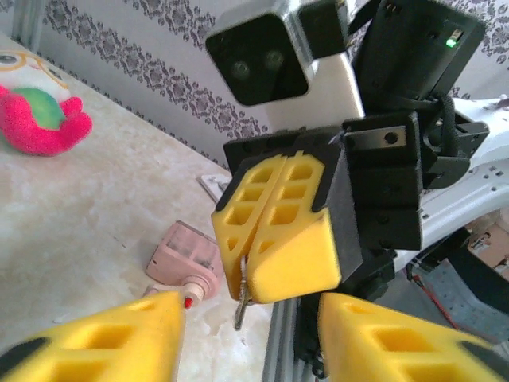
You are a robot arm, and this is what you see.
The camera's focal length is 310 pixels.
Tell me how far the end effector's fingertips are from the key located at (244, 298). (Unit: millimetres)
19 millimetres.

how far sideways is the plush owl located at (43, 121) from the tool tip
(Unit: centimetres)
Left by 27.3 centimetres.

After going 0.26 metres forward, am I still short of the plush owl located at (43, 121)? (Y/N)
Y.

